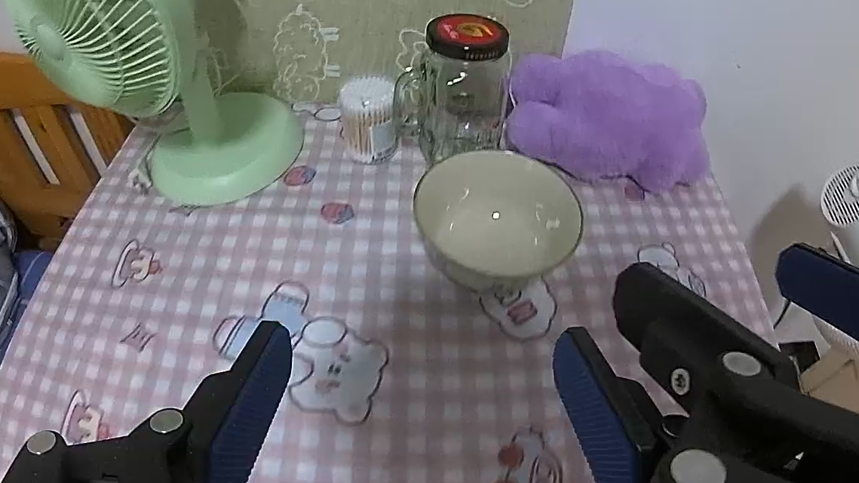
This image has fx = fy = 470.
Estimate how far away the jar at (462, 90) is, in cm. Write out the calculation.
Actual size ≈ 9.8 cm
Edge pixels: (396, 84), (506, 94)
Size in the image = √((506 − 396)² + (94 − 84)²) = 110 px
Distance = focal length × actual size ÷ size in the image = 470 × 9.8 ÷ 110 = 41.9 cm
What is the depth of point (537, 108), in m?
0.444
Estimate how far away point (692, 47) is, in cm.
43.6
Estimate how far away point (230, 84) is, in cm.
52.2
